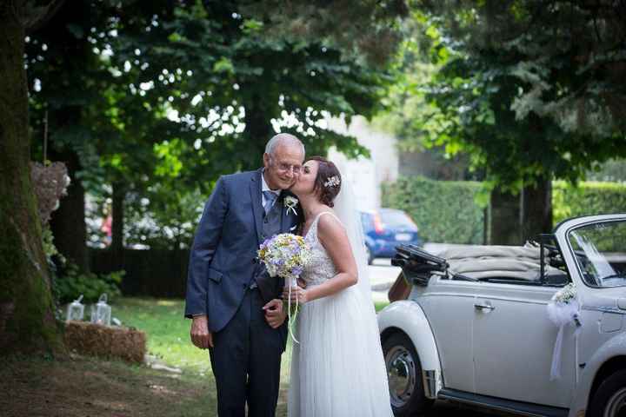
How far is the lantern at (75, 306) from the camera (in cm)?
1097.7
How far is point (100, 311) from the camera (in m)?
10.570
